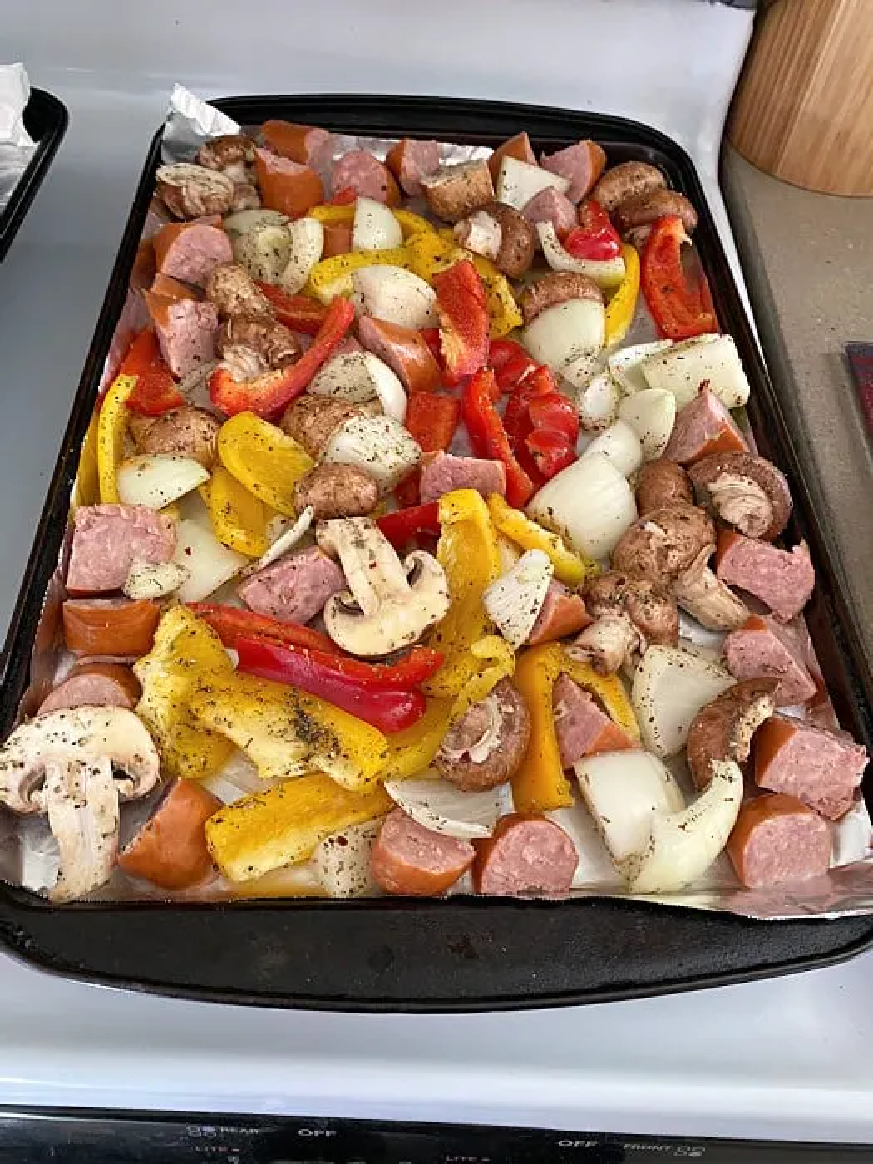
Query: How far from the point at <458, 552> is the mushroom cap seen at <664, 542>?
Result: Around 69 mm
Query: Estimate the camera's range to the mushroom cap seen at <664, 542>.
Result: Around 573 mm
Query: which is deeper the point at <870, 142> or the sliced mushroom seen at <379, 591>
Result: The point at <870, 142>
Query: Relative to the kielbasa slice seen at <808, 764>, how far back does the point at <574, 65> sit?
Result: Around 216 mm
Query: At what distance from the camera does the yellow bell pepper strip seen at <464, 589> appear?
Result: Around 561 mm
